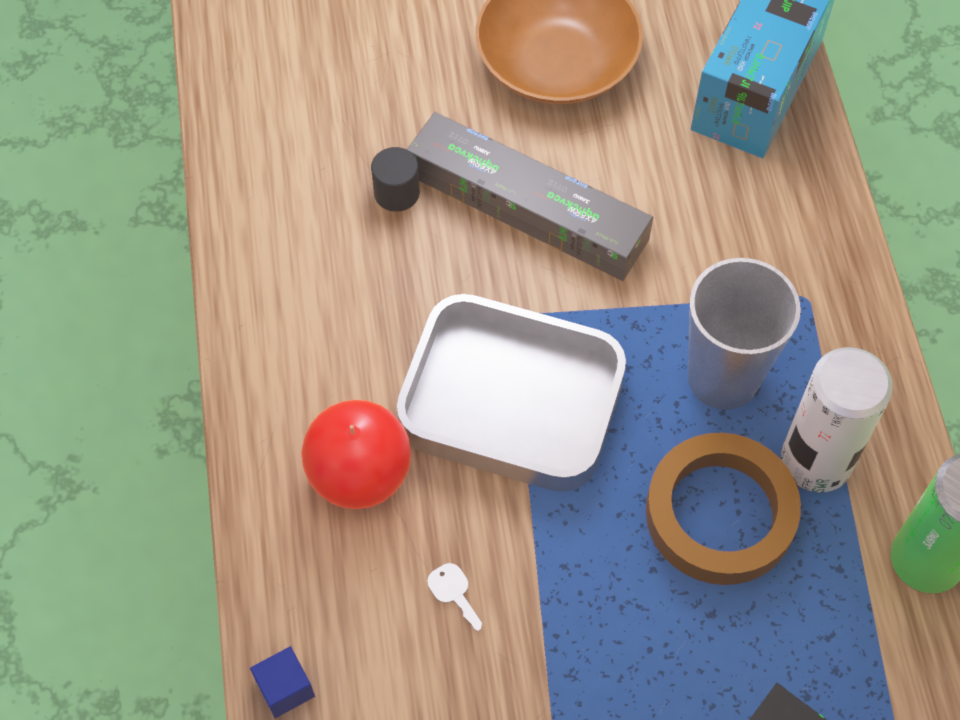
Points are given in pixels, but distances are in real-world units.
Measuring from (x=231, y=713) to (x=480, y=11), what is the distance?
609 mm

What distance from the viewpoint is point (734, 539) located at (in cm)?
113.4

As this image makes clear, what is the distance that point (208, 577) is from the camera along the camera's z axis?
176.2cm

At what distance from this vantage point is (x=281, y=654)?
1064mm

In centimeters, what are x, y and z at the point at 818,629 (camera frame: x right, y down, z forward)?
(23.8, 18.9, 110.3)

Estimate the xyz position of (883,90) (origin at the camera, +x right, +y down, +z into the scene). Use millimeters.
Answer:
(533, -356, 2075)

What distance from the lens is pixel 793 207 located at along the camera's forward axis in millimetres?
1268

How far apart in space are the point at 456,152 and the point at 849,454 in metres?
0.39

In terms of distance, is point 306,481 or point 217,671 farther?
point 217,671

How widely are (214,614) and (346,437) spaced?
71.5 cm

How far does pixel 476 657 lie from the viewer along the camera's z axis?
1.09m

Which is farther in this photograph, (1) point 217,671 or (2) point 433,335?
(1) point 217,671

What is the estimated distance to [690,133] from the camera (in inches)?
51.25

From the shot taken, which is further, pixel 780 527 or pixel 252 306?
pixel 252 306

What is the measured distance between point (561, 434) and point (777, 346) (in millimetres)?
181

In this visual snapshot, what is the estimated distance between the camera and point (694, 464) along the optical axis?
1.15 m

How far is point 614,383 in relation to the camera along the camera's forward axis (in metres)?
1.16
